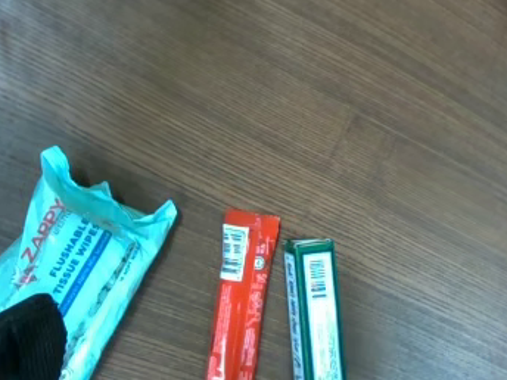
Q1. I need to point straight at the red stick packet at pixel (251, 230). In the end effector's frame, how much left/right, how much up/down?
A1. 3.2 cm to the left / 10.2 cm down

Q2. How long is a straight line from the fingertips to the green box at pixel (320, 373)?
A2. 20.1 cm

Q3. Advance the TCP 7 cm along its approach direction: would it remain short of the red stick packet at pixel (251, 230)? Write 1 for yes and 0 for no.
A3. 1

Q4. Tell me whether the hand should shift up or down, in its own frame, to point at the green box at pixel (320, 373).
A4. down

